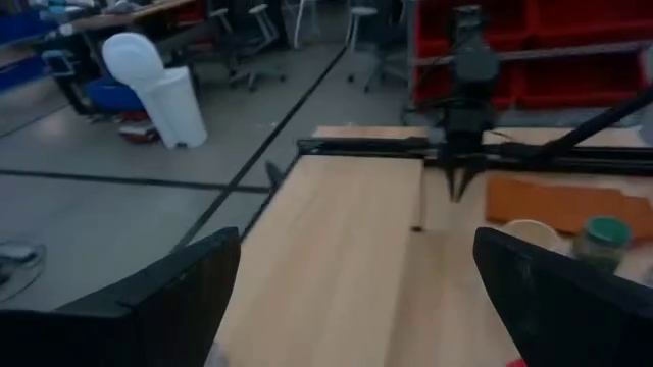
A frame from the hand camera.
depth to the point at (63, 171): 2.83 m
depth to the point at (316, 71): 3.99 m
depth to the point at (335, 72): 3.91 m
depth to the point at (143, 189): 2.41 m
